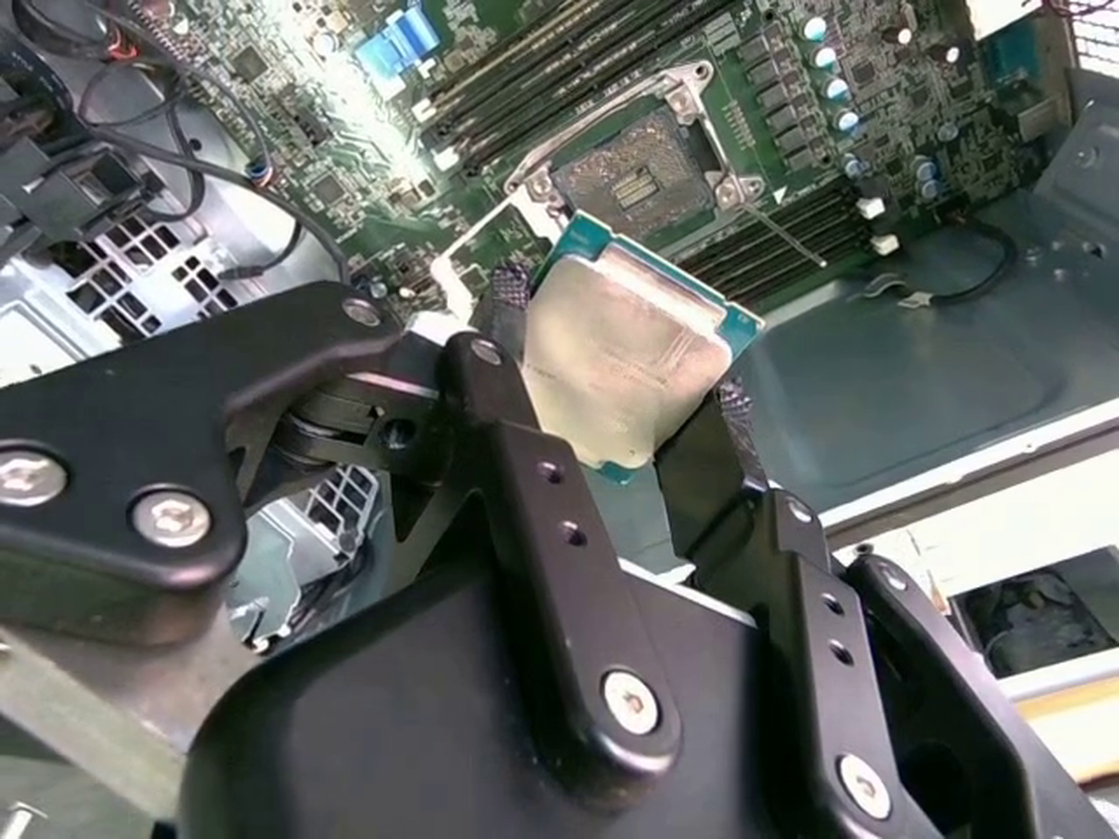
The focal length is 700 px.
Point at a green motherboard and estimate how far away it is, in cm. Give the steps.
Location: (766, 140)
Edges: (273, 154), (1041, 154)
Size in the image = 1041 − 273 = 768 px
Physical size ≈ 34.0 cm
Depth = focal length × physical size / size in the image = 700 × 34.0 / 768 = 31.0 cm
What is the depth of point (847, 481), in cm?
24.4
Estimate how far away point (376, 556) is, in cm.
39.1
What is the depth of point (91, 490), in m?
0.062
